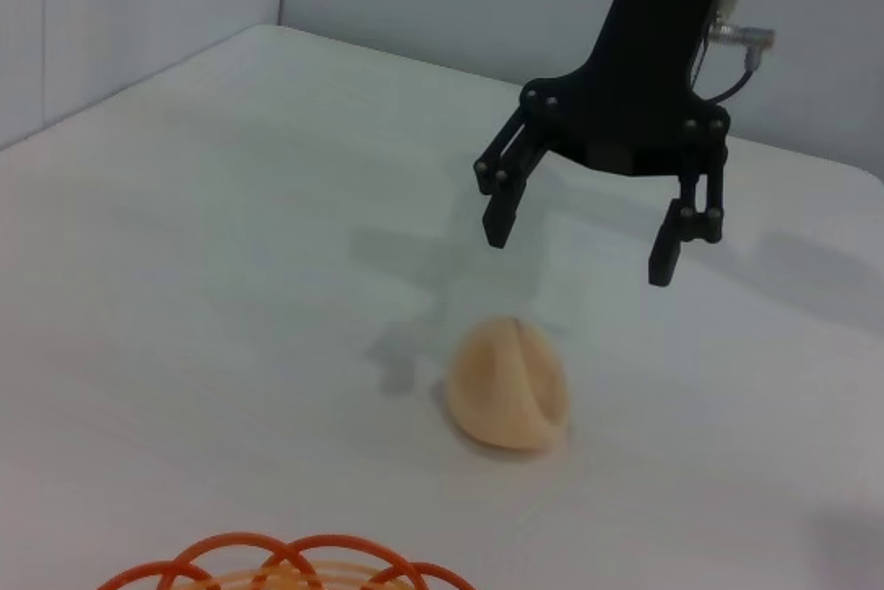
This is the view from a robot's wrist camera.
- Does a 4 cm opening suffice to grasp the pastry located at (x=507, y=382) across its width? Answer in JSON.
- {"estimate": false}
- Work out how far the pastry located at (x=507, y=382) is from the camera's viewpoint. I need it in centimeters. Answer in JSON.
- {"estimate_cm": 43.7}
